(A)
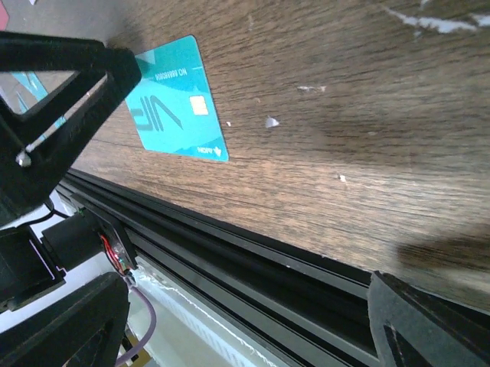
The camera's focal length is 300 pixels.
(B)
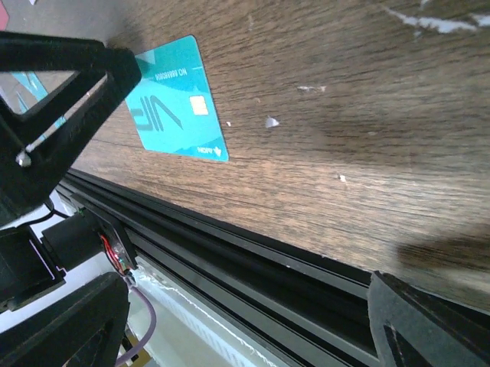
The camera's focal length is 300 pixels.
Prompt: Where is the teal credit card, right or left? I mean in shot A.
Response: left

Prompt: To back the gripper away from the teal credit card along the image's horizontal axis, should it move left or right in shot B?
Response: right

